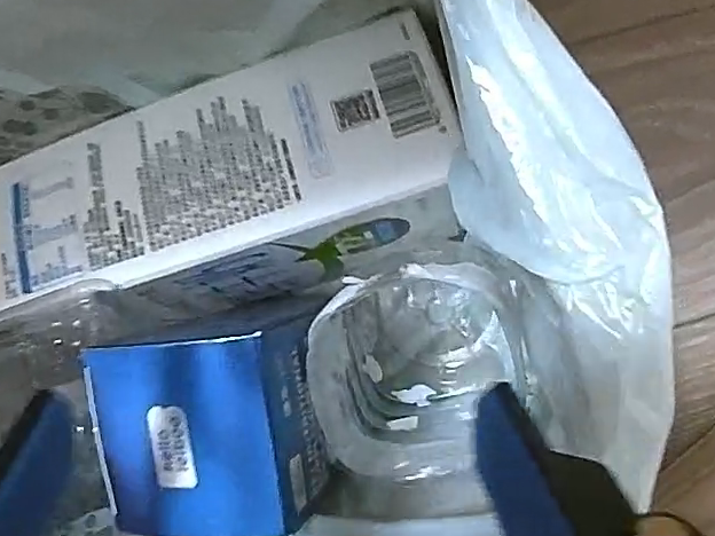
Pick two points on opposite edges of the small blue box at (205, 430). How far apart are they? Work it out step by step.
Real span: about 6.5 cm
Endpoints: (100, 450), (313, 411)
Span in the image = sqrt((313 - 100)^2 + (450 - 411)^2) = 217 px
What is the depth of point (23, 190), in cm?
28.1
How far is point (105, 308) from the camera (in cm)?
27.2
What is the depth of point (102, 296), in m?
0.265
